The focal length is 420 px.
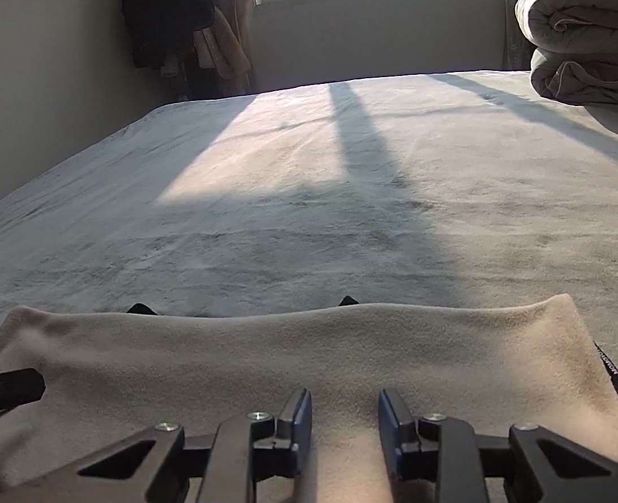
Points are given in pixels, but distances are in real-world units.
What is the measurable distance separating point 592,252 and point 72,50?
7.928 feet

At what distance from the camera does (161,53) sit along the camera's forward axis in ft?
7.14

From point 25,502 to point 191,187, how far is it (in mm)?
546

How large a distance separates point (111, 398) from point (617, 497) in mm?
205

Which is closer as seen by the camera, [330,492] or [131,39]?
[330,492]

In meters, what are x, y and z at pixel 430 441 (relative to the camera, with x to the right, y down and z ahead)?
(0.029, 0.045, 0.090)

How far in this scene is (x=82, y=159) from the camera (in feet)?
3.85

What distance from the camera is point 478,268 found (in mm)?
265

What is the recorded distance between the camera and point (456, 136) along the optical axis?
0.55 metres

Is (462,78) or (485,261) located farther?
(462,78)

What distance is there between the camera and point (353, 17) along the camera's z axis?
2.19 metres

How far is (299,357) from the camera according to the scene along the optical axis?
0.19 m

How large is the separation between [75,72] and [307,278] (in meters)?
2.24

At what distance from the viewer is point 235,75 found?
241.0 cm

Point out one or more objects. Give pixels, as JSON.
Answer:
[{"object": "black label", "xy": [610, 367]}]

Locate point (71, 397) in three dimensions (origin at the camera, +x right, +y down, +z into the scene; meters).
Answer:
(-0.123, 0.070, 0.180)

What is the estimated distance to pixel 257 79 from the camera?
2526 millimetres

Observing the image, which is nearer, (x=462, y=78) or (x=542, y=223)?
(x=542, y=223)
